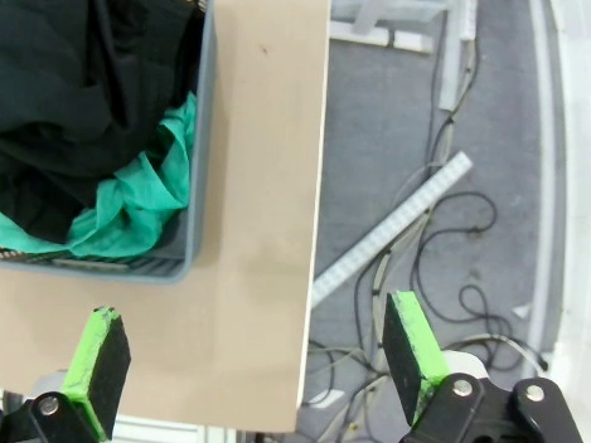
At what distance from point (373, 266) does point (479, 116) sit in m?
0.638

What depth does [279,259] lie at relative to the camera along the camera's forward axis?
1.690 feet

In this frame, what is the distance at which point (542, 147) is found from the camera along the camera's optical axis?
1493mm

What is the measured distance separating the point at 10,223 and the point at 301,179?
31.3 centimetres

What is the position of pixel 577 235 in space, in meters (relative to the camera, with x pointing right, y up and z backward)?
(0.955, -0.052, -1.347)

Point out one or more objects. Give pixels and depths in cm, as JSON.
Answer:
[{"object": "black garment", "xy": [53, 76], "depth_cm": 27.8}, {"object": "floor", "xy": [454, 214], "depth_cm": 147.7}]

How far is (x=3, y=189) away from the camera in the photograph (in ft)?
1.108

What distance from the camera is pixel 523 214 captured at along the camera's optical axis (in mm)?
1491

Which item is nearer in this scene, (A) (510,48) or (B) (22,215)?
(B) (22,215)

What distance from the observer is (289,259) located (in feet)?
1.692

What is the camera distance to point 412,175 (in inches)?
57.87

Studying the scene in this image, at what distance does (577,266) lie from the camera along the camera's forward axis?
52.50 inches

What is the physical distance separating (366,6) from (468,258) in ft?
2.862

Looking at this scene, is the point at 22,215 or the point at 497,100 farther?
the point at 497,100

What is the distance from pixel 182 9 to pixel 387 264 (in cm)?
120.0

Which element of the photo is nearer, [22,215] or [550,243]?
[22,215]

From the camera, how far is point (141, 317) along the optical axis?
505mm

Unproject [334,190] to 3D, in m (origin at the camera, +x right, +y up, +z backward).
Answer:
(0.125, 0.098, -1.458)
